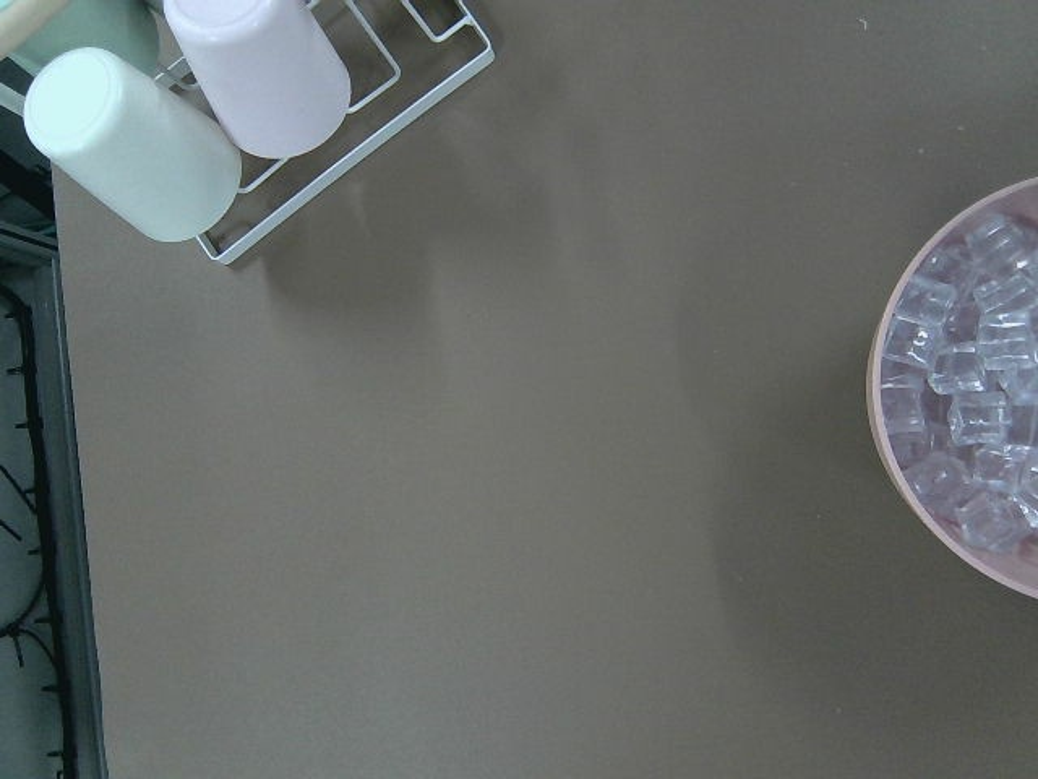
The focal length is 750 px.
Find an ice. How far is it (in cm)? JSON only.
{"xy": [978, 417], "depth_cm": 38.5}
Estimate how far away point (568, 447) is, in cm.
46.6
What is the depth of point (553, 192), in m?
0.476
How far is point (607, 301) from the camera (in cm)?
46.7
